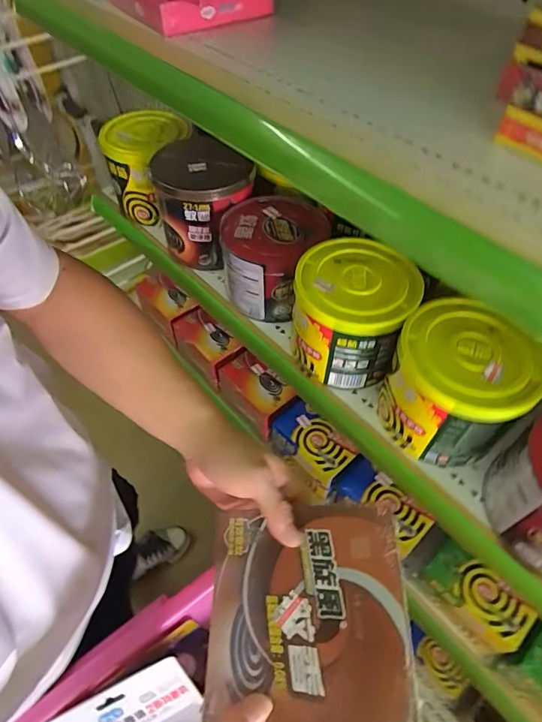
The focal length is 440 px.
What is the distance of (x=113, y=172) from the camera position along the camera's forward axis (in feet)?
2.08

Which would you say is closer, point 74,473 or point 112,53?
point 74,473

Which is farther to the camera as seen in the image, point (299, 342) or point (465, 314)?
point (299, 342)

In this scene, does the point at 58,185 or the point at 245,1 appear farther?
the point at 58,185

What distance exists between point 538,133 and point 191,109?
26.4 cm

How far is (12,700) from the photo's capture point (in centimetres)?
30.9

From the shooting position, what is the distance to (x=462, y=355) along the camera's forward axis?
40.8cm

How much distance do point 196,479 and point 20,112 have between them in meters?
0.87

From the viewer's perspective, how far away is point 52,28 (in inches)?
18.66

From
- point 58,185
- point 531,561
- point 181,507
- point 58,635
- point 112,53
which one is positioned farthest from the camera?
point 181,507

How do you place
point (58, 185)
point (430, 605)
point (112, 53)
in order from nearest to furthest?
point (112, 53), point (430, 605), point (58, 185)

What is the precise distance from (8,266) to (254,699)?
0.33m

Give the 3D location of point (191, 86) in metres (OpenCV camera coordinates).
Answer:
(-0.067, -0.230, 0.366)

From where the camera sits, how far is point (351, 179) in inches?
11.70

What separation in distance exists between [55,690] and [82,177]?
961mm

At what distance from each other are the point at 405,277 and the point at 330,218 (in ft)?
0.48

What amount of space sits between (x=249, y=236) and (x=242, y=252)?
1.47 inches

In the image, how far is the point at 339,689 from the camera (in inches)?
10.88

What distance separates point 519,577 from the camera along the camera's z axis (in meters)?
0.42

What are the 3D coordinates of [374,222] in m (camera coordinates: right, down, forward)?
(0.070, -0.093, 0.294)

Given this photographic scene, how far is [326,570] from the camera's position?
12.45 inches

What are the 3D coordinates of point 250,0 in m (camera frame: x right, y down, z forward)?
(-0.021, -0.360, 0.435)

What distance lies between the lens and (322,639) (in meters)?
0.29
